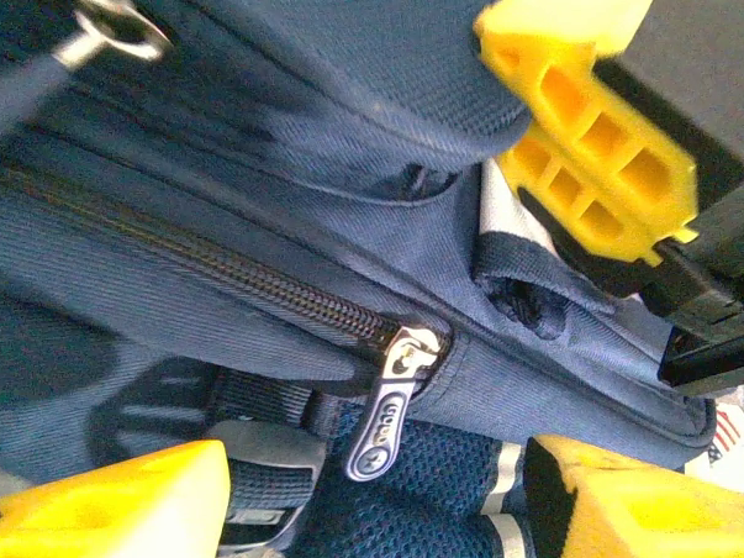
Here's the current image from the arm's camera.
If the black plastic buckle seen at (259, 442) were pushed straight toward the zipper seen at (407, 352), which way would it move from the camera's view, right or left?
right
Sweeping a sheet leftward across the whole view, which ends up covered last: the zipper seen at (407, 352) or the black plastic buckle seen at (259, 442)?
the black plastic buckle
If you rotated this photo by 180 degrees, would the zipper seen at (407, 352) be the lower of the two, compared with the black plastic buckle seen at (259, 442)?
yes
